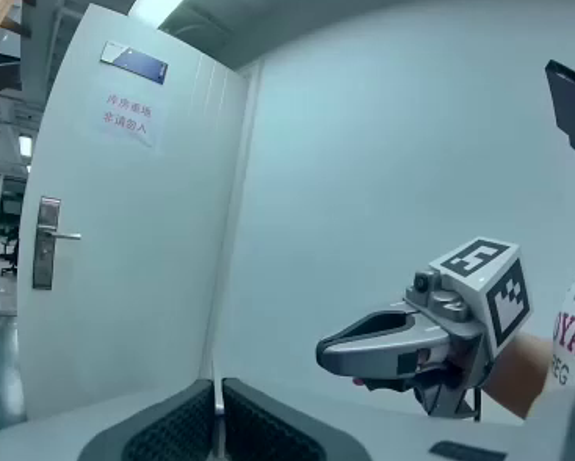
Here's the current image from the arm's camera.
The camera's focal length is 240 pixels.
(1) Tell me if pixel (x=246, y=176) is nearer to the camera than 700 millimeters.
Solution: no
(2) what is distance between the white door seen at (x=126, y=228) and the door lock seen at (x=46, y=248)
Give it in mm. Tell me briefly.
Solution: Around 321 millimeters, point to point.
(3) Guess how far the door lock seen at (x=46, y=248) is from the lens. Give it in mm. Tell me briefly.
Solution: 550 millimeters.
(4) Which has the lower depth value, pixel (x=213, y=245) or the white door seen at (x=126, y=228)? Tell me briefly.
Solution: The white door seen at (x=126, y=228) is in front.
